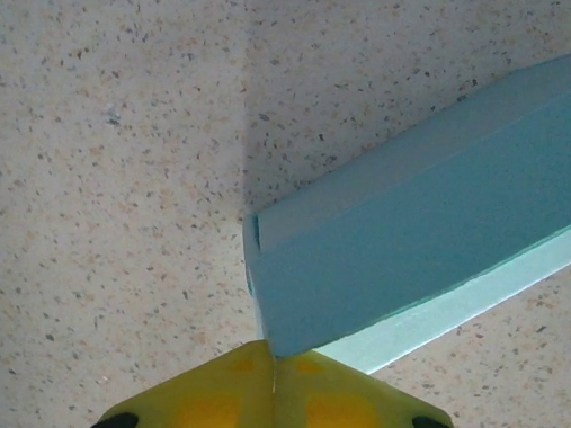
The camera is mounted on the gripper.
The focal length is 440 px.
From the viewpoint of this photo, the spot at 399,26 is 0.210 metres away.
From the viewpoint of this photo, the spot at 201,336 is 0.226 metres away.
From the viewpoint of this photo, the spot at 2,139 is 0.203 metres away.
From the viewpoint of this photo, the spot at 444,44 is 0.213 metres away.
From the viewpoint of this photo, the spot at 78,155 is 0.207 metres away.
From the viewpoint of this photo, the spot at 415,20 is 0.210 metres away.
